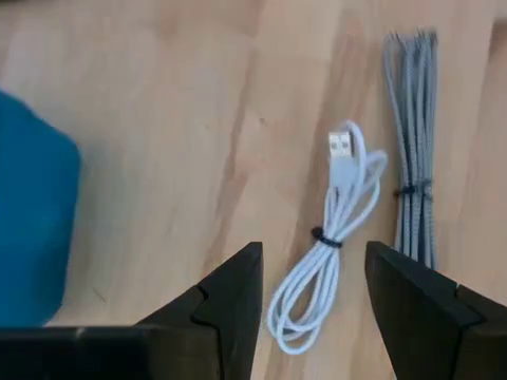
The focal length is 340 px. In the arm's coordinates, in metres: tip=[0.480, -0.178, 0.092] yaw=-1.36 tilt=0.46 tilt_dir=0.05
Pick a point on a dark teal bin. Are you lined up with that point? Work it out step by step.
Dark teal bin: pixel (7, 156)
Spot straight below the gripper: (287, 243)
Gap right in the image ≈ -0.123 m
Gap up in the image ≈ 0.039 m
Image right, in the arm's axes = (cos(yaw), sin(yaw)) = (cos(-1.36), sin(-1.36)) = (0.209, -0.978)
Image up, in the arm's axes = (-sin(yaw), cos(yaw)) = (0.978, 0.209)
Move = gap right × image right + gap up × image up = -0.123 × (0.209, -0.978) + 0.039 × (0.978, 0.209) = (0.012, 0.128) m
Target = tip + move = (0.480, -0.178) + (0.012, 0.128) = (0.492, -0.050) m
Distance to move = √(0.012² + 0.128²) = 0.129 m
Lined up (within 0.02 m)? 0.129 ≥ 0.02, so no
